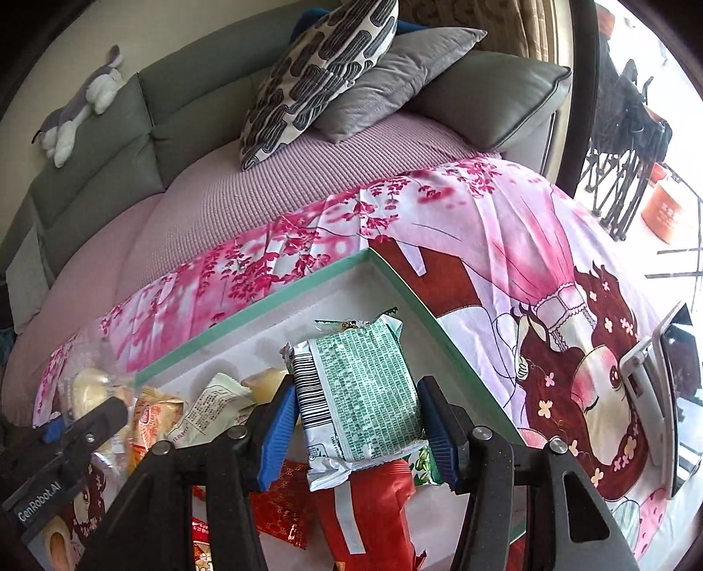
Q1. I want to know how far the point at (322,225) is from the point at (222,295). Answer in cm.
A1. Approximately 13.6 centimetres.

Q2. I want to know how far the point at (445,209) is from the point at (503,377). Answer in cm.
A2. Approximately 18.9 centimetres.

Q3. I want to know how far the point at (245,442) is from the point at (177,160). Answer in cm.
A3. Approximately 95.4 centimetres.

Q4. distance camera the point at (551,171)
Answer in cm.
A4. Approximately 45.6 centimetres.

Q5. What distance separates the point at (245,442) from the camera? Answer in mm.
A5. Approximately 70 millimetres.

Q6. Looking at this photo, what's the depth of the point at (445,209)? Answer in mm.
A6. Approximately 271 millimetres.

